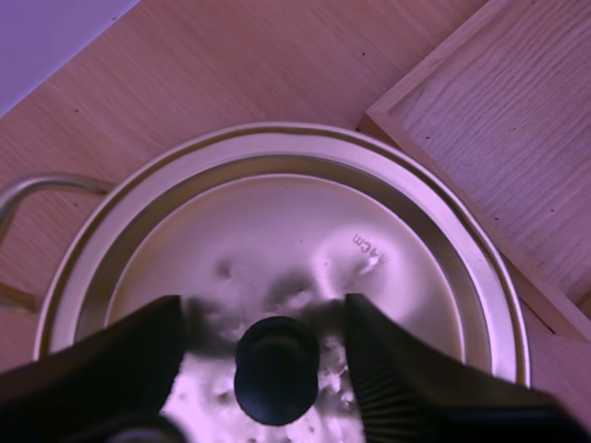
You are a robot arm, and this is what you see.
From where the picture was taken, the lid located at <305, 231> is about 5.2 inches away.
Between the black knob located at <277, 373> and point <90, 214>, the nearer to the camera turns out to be the black knob located at <277, 373>.
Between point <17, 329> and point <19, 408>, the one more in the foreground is point <19, 408>.
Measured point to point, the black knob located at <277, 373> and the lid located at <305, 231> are 2.0 inches apart.
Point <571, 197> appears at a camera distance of 7.7 inches.
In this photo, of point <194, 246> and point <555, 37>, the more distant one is point <555, 37>.
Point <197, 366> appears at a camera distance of 5.0 inches.
